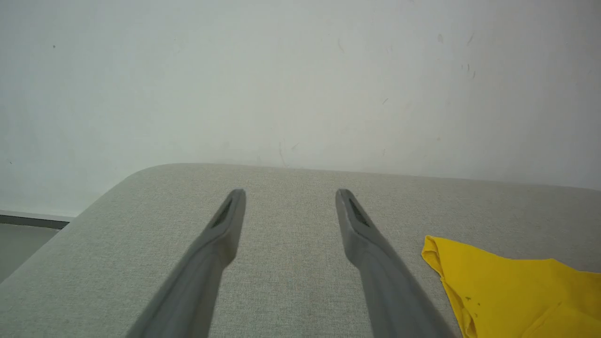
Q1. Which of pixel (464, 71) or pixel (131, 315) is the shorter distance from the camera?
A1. pixel (131, 315)

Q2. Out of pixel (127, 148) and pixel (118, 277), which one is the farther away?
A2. pixel (127, 148)

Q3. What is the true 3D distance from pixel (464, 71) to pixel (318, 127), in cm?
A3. approximately 34.1 cm

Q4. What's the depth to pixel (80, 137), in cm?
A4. approximately 62.0 cm

